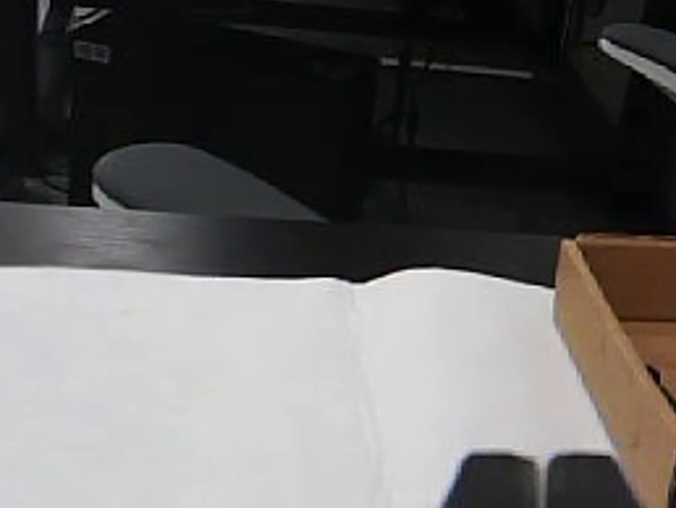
Question: I'm wondering how far the white-covered desk at x=82, y=493 is from the point at x=638, y=302. [centimeters] Just the number.
Answer: 25.7

Question: Farther one, the white-covered desk at x=82, y=493 or the point at x=480, y=284?
Answer: point at x=480, y=284

Question: What's the range from the camera to the point at x=441, y=14, in centimeters? Just the number.
Answer: 281.6

Question: is the point at x=373, y=205 closer than 90 cm to the camera
Answer: no

Question: What's the depth of the point at x=341, y=467 in this frame, in centimeters? Just the number.
Answer: 45.9

